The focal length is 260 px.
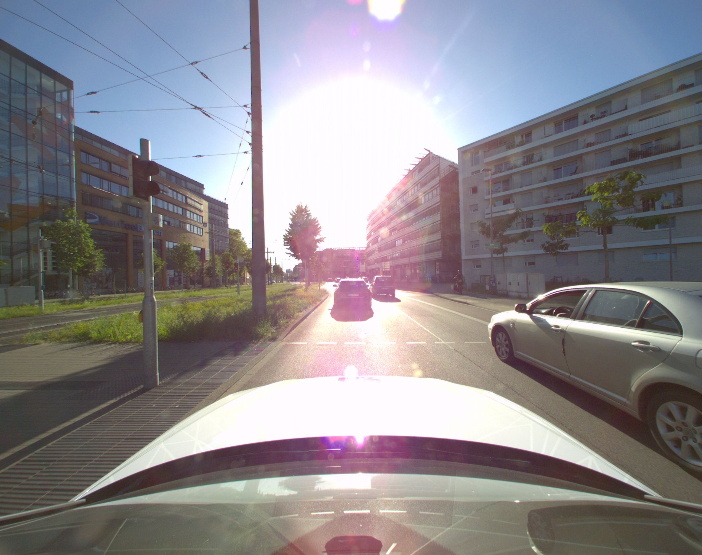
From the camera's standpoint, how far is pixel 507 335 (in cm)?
467

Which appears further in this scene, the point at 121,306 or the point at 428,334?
the point at 121,306

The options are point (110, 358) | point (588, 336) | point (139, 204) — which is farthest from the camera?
point (110, 358)

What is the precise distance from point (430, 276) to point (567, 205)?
22.8m

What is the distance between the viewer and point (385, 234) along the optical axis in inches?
2959

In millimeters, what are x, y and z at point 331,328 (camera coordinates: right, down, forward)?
(-751, 1591, 8157)

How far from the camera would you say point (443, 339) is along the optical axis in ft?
21.5

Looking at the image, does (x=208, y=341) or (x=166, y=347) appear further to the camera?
(x=208, y=341)

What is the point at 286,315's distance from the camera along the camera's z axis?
9.02 metres

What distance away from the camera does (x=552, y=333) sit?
3.48 metres

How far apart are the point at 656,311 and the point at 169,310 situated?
15.2 meters

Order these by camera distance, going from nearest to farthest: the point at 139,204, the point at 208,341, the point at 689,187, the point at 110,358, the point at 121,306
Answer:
the point at 139,204 → the point at 110,358 → the point at 208,341 → the point at 121,306 → the point at 689,187

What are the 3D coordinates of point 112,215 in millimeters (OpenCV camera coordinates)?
(-40976, -9952, 44163)

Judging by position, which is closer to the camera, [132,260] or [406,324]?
[406,324]

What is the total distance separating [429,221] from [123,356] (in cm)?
4951

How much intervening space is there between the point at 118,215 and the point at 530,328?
60.8 meters

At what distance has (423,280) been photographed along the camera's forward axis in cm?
5269

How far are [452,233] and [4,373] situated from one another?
44811 millimetres

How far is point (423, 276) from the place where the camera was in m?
54.1

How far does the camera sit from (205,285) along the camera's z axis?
70425mm

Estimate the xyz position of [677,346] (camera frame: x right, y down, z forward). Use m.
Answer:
(2.59, 0.56, 2.12)

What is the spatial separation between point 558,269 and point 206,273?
64.9m

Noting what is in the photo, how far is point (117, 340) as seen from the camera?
257 inches
